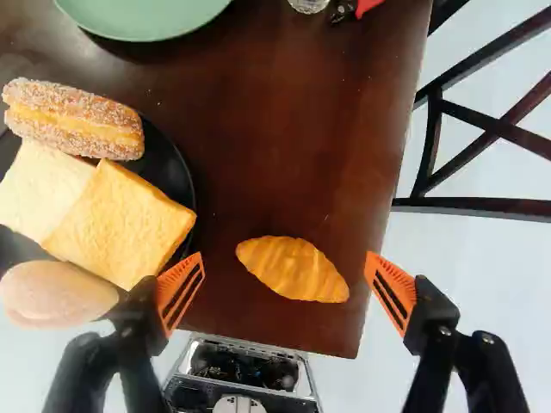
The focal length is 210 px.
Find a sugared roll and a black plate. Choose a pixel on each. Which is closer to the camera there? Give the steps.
Sugared roll: at (73, 120), depth ~ 18.1 cm
Black plate: at (179, 158), depth ~ 23.5 cm
Compare the depths: 18.1 < 23.5
Closer to the camera: sugared roll
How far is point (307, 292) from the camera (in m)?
0.223
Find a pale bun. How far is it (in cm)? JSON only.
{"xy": [56, 294], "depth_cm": 18.6}
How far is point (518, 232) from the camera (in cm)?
107.0
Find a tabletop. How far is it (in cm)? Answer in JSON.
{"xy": [284, 155], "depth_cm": 26.1}
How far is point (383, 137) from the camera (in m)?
0.270
